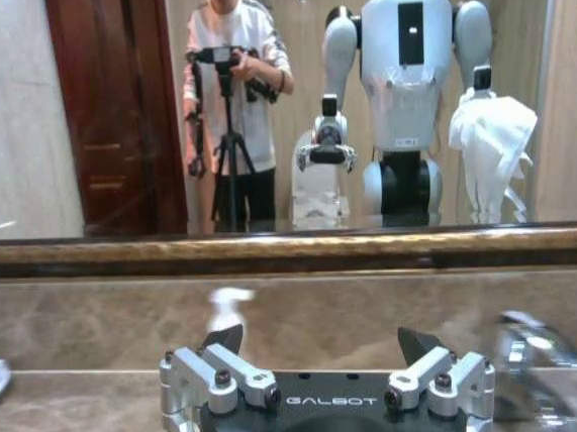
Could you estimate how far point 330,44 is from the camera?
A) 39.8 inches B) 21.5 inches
A) 39.8 inches
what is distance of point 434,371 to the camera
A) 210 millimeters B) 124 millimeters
B) 124 millimeters
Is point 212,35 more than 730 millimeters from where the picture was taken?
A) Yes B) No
A) Yes
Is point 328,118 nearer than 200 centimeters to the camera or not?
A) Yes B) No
A) Yes
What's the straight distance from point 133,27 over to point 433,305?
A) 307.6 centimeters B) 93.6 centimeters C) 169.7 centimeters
C) 169.7 centimeters
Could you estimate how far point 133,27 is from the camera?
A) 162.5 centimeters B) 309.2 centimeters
A) 162.5 centimeters
